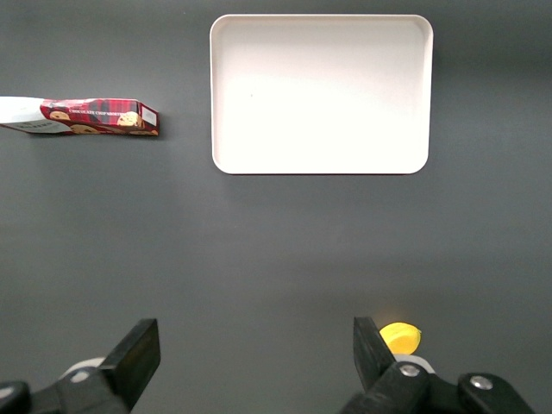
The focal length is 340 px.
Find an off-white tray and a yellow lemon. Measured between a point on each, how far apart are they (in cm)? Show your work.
Off-white tray: pixel (321, 94), depth ≈ 56.9 cm
Yellow lemon: pixel (400, 335), depth ≈ 59.3 cm
Difference in the image plane ≈ 44.4 cm
Depth difference = 59.3 - 56.9 = 2.4 cm
Straight-line distance = sqrt(difference in the image plane^2 + depth difference^2) = sqrt(44.4^2 + 2.4^2) = 44.5 cm
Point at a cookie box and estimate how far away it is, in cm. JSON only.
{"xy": [82, 117], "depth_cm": 51.4}
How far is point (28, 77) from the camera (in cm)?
56.9
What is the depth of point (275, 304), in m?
0.611
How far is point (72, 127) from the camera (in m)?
0.549
